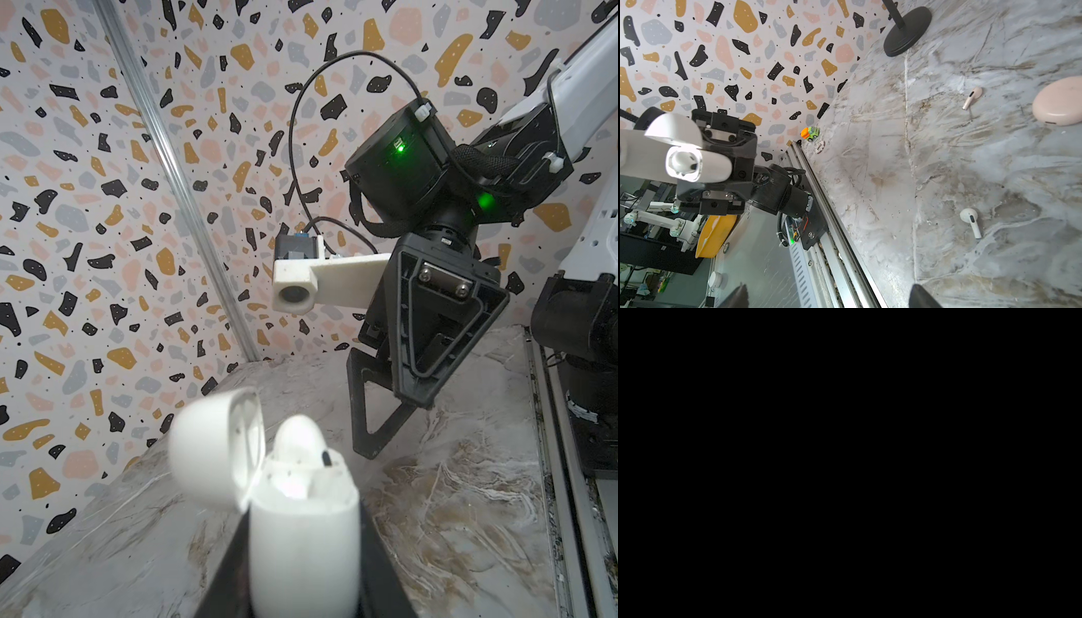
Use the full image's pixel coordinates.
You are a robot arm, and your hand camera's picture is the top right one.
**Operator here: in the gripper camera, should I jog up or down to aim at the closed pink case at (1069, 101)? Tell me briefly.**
Should be up.

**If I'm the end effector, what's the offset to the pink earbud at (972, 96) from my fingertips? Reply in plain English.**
0.206 m to the right, 0.055 m up and 0.243 m forward in the gripper frame.

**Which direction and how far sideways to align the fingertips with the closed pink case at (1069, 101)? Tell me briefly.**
About 0.241 m to the right.

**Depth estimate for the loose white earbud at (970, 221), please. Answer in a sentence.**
It's roughly 0.227 m from the lens.

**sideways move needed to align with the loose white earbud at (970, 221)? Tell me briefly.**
0.160 m to the right.

